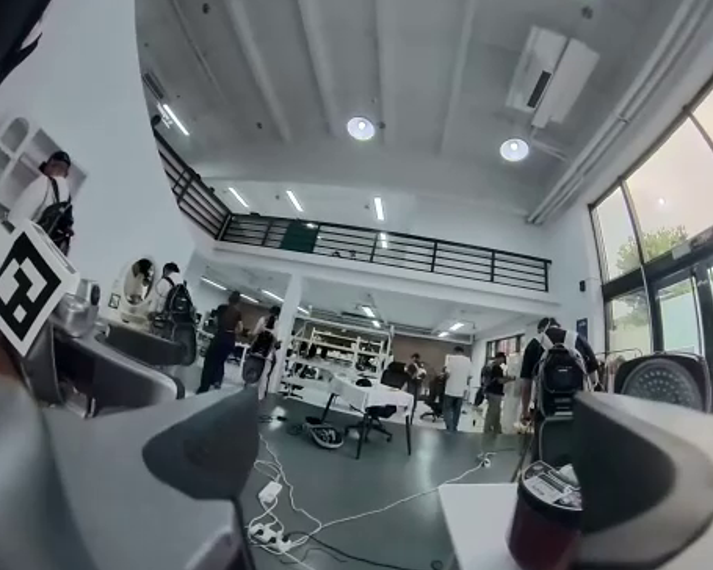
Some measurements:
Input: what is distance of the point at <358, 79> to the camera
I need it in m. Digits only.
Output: 3.85
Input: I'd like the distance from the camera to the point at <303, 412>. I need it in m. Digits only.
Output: 3.58
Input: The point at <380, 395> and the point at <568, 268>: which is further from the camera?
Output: point at <568, 268>
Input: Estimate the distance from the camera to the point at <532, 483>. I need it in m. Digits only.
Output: 0.26
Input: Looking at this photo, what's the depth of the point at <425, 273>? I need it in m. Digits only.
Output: 4.15
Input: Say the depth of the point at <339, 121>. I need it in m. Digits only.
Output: 4.97
